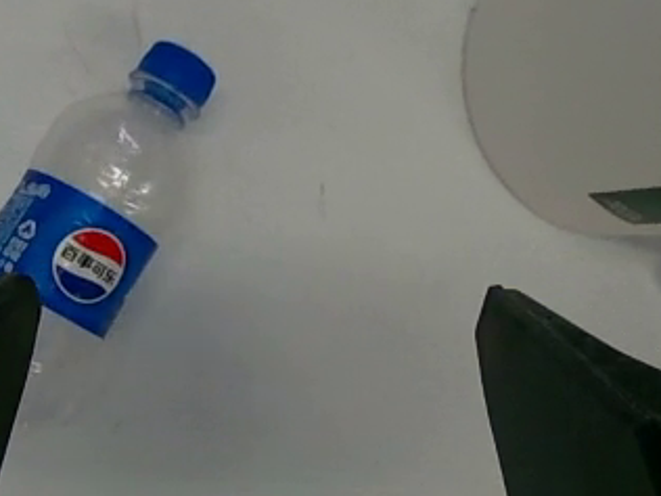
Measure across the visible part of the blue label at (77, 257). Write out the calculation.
Physical size ~ 5.2 cm
Edge pixels: (1, 214), (130, 287)
Size in the image = sqrt((130 - 1)**2 + (287 - 214)**2) = 148 px
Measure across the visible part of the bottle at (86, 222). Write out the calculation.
Physical size ~ 5.4 cm
Edge pixels: (21, 179), (146, 262)
Size in the image = sqrt((146 - 21)**2 + (262 - 179)**2) = 150 px
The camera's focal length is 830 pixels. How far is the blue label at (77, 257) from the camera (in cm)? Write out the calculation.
Depth = focal length * physical size / size in the image = 830 * 5.2 / 148 = 29.2 cm
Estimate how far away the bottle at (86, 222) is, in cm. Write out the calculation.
Depth = focal length * physical size / size in the image = 830 * 5.4 / 150 = 29.9 cm
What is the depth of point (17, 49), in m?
0.342
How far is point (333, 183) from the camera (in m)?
0.382
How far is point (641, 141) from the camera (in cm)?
30.9
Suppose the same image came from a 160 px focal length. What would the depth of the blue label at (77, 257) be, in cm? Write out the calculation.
Depth = focal length * physical size / size in the image = 160 * 5.2 / 148 = 5.6 cm
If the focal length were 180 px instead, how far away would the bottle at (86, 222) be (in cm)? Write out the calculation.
Depth = focal length * physical size / size in the image = 180 * 5.4 / 150 = 6.5 cm
